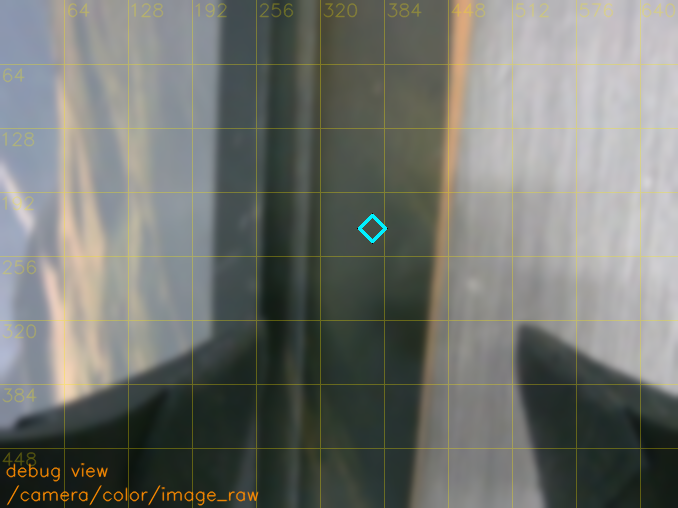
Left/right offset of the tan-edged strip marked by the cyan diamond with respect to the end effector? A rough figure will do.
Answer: Left: 8 mm
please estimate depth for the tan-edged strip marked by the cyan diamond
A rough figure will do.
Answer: 192 mm
